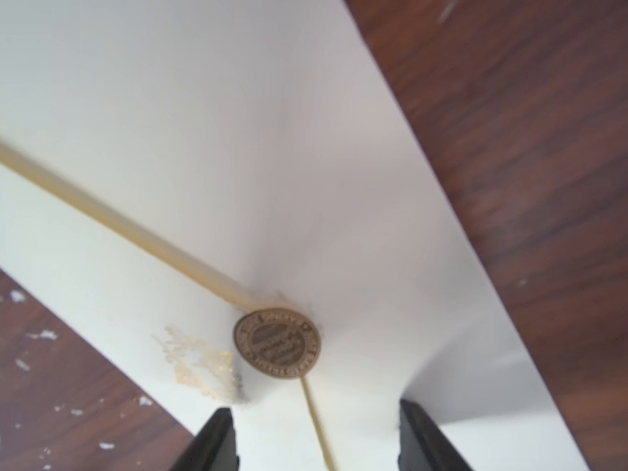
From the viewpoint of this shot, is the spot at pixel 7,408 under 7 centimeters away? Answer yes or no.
no
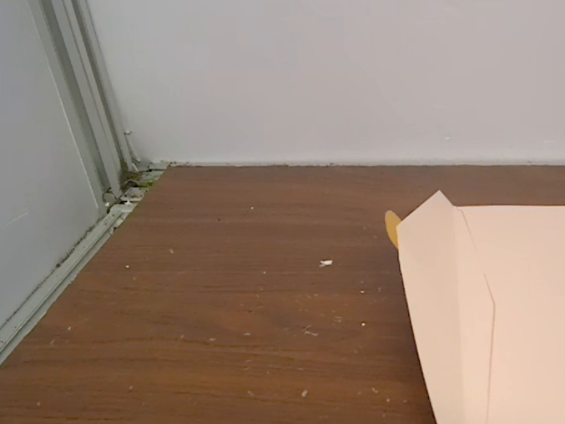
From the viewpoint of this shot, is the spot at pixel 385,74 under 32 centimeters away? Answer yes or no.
no
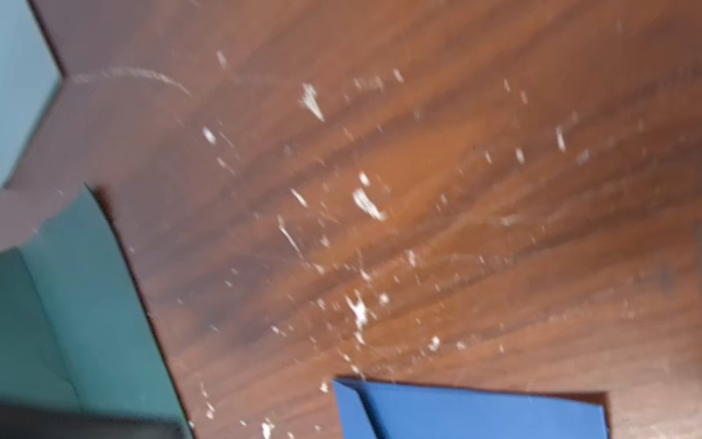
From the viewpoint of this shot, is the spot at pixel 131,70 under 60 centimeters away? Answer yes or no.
yes
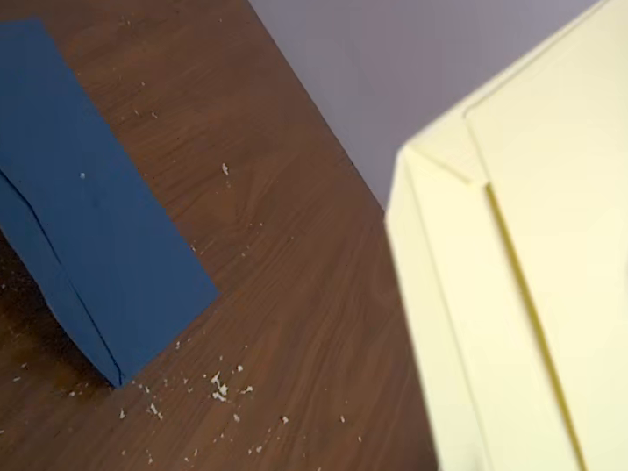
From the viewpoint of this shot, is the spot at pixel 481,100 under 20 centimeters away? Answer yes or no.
yes
